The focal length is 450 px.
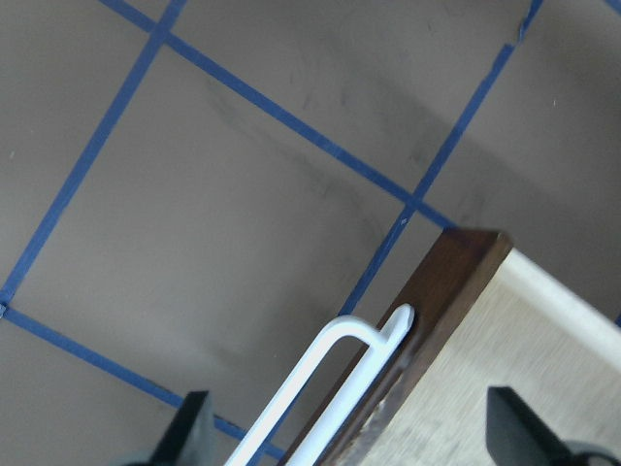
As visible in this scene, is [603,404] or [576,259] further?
[576,259]

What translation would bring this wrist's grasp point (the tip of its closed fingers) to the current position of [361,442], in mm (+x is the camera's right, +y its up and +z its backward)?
(10, -39, -50)

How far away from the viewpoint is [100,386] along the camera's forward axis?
1.187ft

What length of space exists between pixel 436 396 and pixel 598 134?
0.944 ft

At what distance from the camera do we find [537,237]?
40.4cm

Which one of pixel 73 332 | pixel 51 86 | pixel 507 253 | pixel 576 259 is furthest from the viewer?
pixel 576 259

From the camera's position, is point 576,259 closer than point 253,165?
No

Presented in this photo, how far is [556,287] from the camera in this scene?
9.34 inches

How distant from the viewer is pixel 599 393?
28.3 cm

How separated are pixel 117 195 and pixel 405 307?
236 millimetres

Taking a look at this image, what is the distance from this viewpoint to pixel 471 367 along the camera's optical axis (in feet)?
0.909

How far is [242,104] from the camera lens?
1.155 feet

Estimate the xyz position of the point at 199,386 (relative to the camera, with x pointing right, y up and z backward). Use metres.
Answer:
(-0.097, -0.131, -0.375)

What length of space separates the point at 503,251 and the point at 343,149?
0.615 feet

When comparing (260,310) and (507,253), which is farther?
(260,310)

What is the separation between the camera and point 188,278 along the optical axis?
1.189ft

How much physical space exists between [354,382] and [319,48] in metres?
0.254

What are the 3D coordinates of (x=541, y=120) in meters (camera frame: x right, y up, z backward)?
(0.197, 0.096, -0.391)

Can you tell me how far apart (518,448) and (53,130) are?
35.6 cm

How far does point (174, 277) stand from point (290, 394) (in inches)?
6.52

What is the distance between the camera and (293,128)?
0.360 meters

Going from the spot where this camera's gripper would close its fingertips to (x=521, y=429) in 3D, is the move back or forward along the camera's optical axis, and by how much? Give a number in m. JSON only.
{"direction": "back", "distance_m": 0.039}

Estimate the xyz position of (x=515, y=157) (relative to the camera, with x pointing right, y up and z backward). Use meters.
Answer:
(0.174, 0.063, -0.392)

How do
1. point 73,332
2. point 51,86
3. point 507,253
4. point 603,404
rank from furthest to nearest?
1. point 73,332
2. point 51,86
3. point 603,404
4. point 507,253

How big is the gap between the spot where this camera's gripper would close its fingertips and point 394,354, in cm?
7.4

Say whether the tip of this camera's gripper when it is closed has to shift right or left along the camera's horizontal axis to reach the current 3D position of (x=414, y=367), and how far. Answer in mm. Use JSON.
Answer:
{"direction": "right", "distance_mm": 35}

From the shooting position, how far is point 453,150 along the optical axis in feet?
1.255
